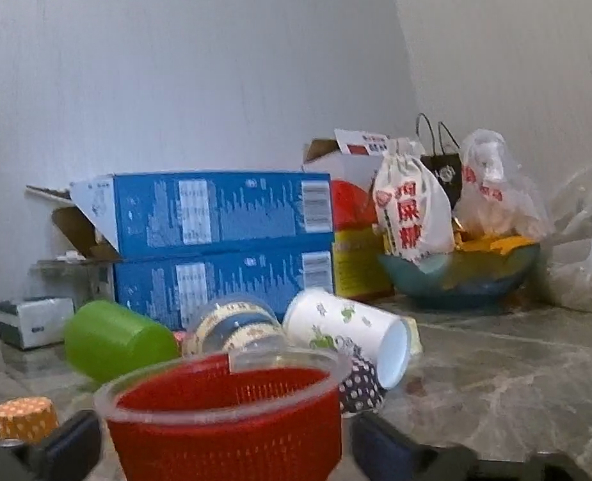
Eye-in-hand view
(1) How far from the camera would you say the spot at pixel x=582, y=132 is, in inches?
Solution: 33 in
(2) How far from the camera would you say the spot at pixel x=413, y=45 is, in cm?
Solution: 117 cm
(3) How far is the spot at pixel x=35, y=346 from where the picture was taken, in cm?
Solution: 54 cm
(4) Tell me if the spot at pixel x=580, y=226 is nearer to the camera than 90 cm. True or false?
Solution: true
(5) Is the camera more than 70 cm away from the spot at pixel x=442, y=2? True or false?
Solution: true
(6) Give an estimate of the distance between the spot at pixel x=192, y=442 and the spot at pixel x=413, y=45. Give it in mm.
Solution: 1261 mm
